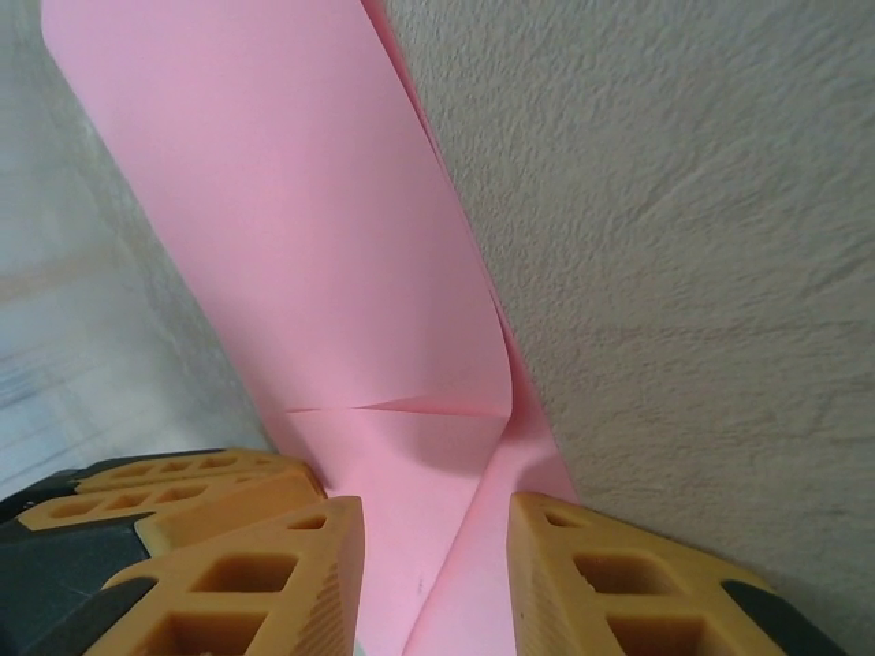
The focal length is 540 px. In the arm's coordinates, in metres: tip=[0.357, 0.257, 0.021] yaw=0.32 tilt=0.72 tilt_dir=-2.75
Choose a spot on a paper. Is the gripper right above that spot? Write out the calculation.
Paper: at (260, 123)
Where the gripper would land: (470, 489)
Gap right in the picture ≈ -0.049 m
Gap up in the picture ≈ 0.059 m
Picture right, in the arm's axes = (cos(yaw), sin(yaw)) = (cos(0.32), sin(0.32)) = (0.949, 0.315)
Picture up, in the arm's axes = (-sin(yaw), cos(yaw)) = (-0.315, 0.949)
Move = gap right × picture right + gap up × picture up = -0.049 × (0.949, 0.315) + 0.059 × (-0.315, 0.949) = (-0.065, 0.041) m
Goal = tip + move = (0.357, 0.257) + (-0.065, 0.041) = (0.292, 0.298) m
Length of the move = √((-0.065)² + 0.041²) = 0.077 m
Lined up (within 0.02 m)? 0.077 ≥ 0.02, so no
